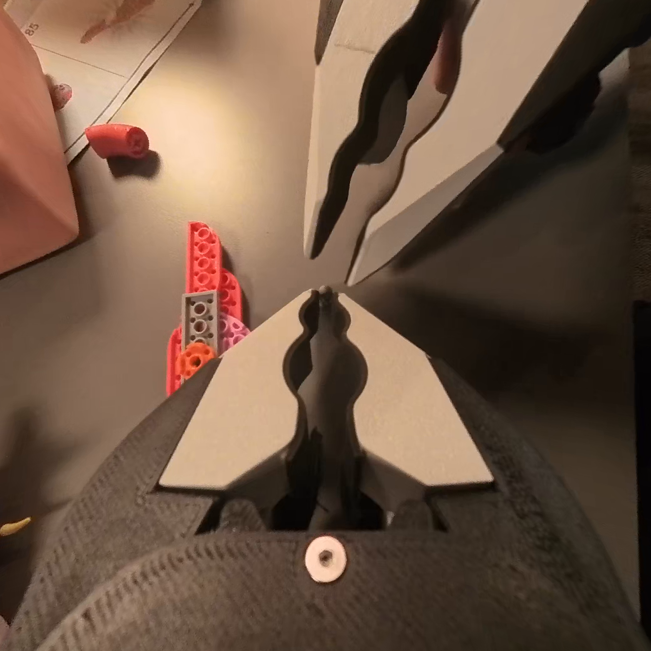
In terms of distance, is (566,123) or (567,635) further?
(566,123)

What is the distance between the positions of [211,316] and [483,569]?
131 millimetres

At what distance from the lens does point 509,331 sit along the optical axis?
0.146 meters

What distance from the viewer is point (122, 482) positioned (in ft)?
0.210

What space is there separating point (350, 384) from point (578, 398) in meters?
0.093

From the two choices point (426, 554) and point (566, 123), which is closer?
point (426, 554)

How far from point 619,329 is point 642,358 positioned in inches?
6.03

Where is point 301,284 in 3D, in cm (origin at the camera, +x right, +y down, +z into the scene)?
(-1.2, -1.9, 16.1)

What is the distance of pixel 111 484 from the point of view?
6.4 cm

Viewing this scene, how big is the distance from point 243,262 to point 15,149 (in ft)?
0.339

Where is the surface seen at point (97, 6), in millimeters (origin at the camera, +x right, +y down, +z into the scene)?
(-155, -215, 233)

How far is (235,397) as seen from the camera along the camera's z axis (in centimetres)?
8.3

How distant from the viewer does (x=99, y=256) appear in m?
0.174

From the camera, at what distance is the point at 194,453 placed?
0.069 meters

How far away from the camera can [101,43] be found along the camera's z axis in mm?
222

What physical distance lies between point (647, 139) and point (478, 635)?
1358mm

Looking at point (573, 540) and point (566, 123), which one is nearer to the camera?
point (573, 540)

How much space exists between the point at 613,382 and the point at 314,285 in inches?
5.21

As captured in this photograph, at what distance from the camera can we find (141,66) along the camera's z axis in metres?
0.213

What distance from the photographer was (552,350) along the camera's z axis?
0.142 meters

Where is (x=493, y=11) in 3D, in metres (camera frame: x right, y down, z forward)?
(0.045, -0.084, 0.092)
